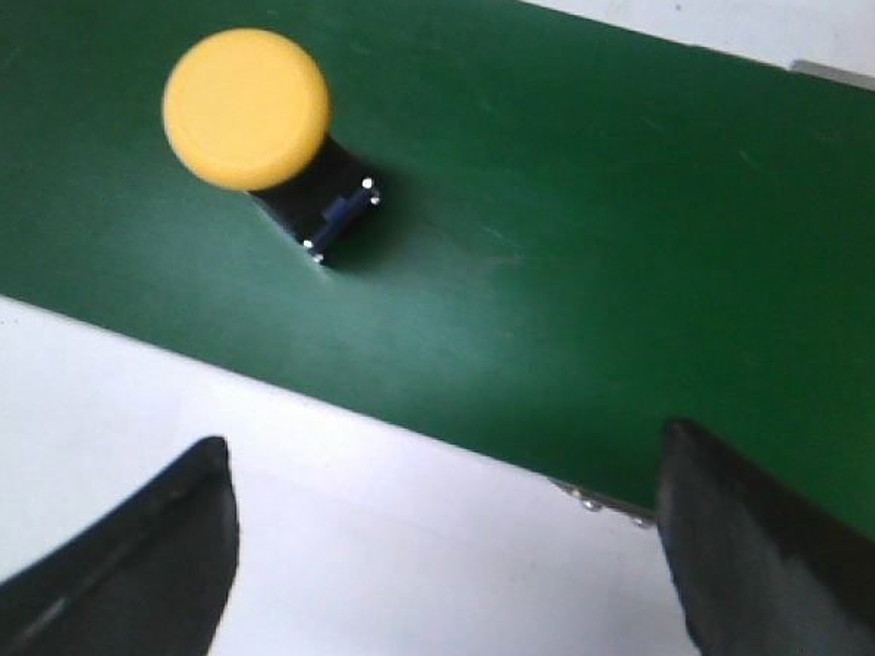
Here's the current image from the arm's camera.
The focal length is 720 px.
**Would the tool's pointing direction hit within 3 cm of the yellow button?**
no

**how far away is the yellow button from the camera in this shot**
15.7 cm

